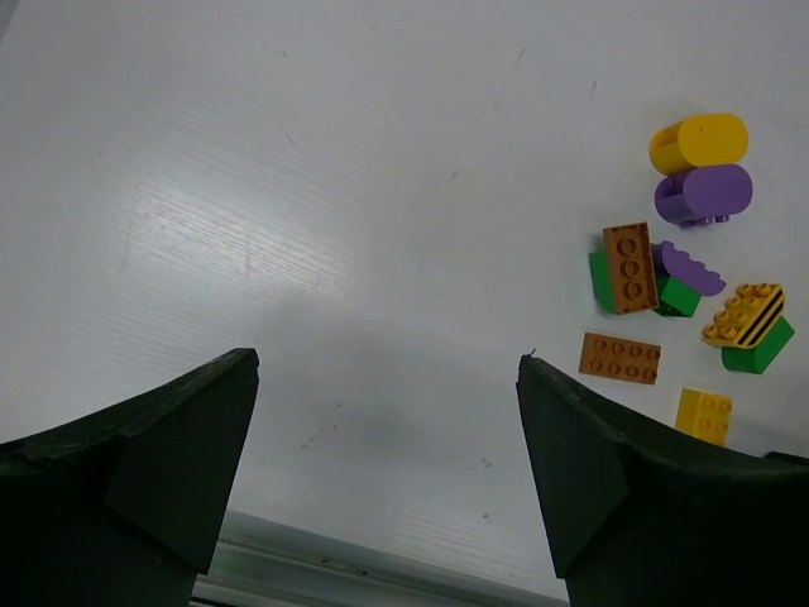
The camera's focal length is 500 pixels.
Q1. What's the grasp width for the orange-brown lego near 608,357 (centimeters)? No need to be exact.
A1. Somewhere near 3 cm.

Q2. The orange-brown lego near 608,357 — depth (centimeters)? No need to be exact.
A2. Approximately 38 cm.

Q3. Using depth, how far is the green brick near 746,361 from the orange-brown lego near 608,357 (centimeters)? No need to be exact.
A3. ~11 cm

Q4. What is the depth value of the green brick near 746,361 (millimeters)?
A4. It's roughly 388 mm from the lens.

